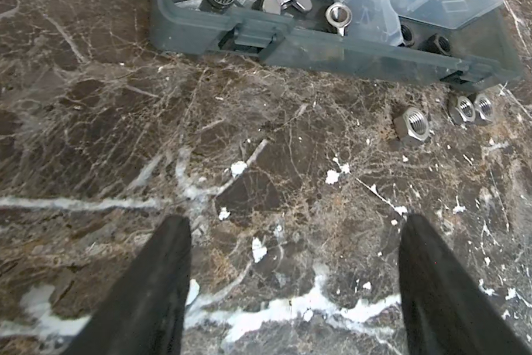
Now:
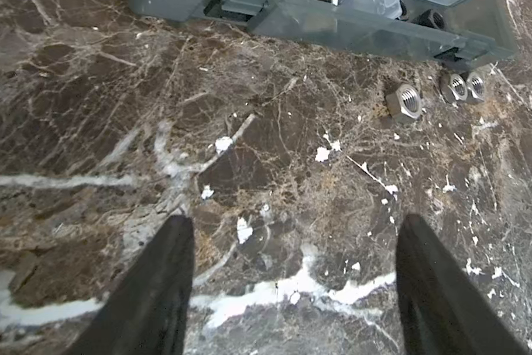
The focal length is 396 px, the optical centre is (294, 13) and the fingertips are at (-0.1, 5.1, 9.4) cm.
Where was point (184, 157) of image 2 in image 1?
[202, 181]
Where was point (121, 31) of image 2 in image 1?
[144, 65]
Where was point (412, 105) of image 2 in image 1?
[419, 127]
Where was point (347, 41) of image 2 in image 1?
[354, 67]
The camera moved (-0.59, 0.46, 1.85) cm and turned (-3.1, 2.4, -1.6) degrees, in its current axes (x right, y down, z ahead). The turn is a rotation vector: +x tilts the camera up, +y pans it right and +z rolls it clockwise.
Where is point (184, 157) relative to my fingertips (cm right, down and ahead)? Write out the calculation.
Match in image 1: (202, 181)
Lens distortion: small
With the camera's turn undone = (202, 181) rotated by (3.1, -2.4, 1.6) degrees = (182, 155)
Parallax in x = 182 - 184 = -2 px, too small to triangulate
Depth ≈ 19.1 cm
Right of the camera ≈ -5.3 cm
Down from the camera ≈ 6.5 cm
From the fingertips = (right, down, depth) - fingertips = (-5.3, 6.5, 19.1) - (-0.1, 5.1, 9.4) = (-5.2, 1.4, 9.7) cm
Between the fingers? no
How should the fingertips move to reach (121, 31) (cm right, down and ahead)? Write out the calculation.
Match in image 1: (144, 65)
Lens distortion: small
With the camera's turn undone = (144, 65) rotated by (3.1, -2.4, 1.6) degrees = (124, 40)
Parallax in y = 40 - 31 = 9 px, too small to triangulate
Depth ≈ 20.0 cm
Right of the camera = (x - centre x) * depth / focal length = (121 - 294) * 20.0 / 396 = -8.7 cm
Down from the camera = (y - centre y) * depth / focal length = (31 - 13) * 20.0 / 396 = 0.9 cm
From the fingertips = (right, down, depth) - fingertips = (-8.7, 0.9, 20.0) - (-0.1, 5.1, 9.4) = (-8.6, -4.2, 10.6) cm
Between the fingers? no
